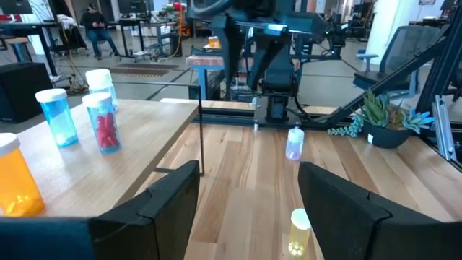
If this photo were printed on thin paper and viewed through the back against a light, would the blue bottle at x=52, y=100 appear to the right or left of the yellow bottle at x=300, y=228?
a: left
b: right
b
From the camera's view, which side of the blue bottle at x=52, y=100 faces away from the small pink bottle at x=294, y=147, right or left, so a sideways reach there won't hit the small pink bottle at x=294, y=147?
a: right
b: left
b
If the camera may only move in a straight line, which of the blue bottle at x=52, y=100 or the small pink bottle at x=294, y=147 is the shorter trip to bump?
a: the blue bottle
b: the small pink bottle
a
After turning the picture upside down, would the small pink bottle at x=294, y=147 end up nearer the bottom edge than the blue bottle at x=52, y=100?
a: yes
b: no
b
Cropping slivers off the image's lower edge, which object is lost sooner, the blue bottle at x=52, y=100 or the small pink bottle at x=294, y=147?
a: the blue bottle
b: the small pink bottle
b
